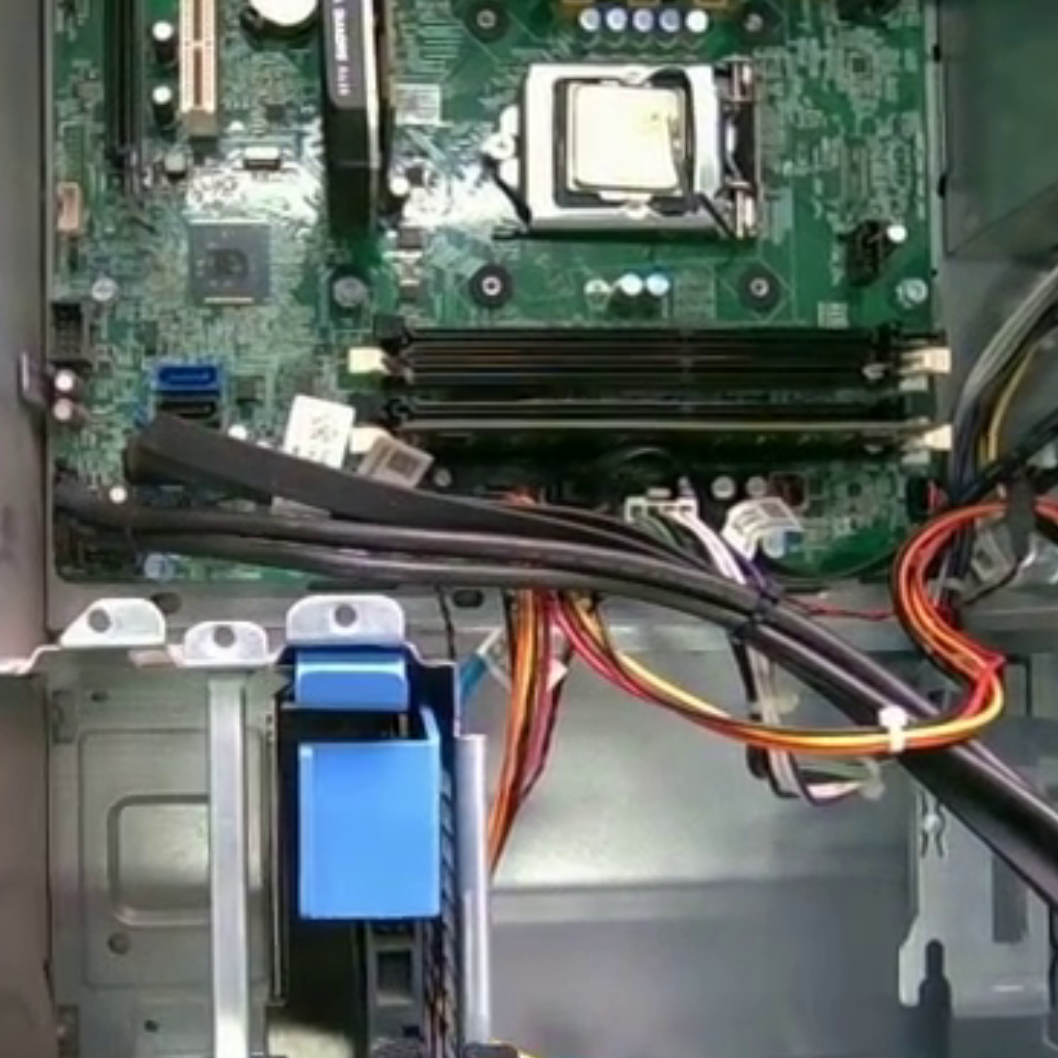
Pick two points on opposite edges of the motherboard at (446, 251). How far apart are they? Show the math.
Physical span ≈ 24.3 cm
Edge pixels: (53, 251), (932, 251)
Apparent span = 932 - 53 = 879 px
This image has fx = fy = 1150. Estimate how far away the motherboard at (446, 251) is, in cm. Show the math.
Depth = focal length × physical span / apparent span = 1150 × 24.3 / 879 = 31.8 cm
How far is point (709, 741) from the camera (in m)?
0.330
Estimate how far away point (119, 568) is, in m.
0.300
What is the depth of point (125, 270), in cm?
30.7
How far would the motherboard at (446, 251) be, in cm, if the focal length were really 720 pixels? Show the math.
Depth = focal length × physical span / apparent span = 720 × 24.3 / 879 = 19.9 cm
